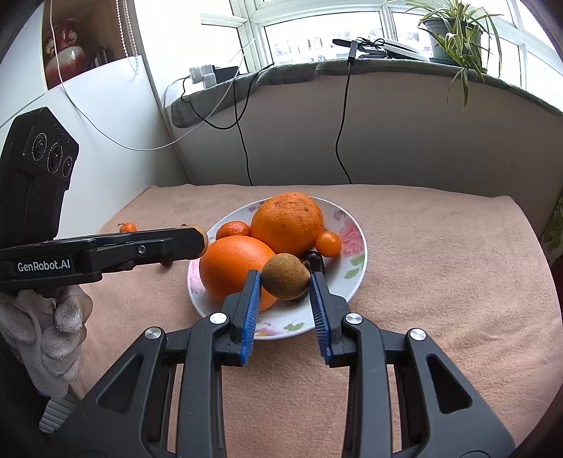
(1) Roughly how far is the surface at column 327, row 182 from the surface at column 317, row 371 in the actual scene?
Solution: 39.7 cm
(2) Work out which of the surface at column 317, row 371 and the plate near column 355, row 278 is closer to the camera.
Solution: the surface at column 317, row 371
(3) Please tell me the depth of the surface at column 327, row 182 as seen from the camera.
Solution: 46.9 cm
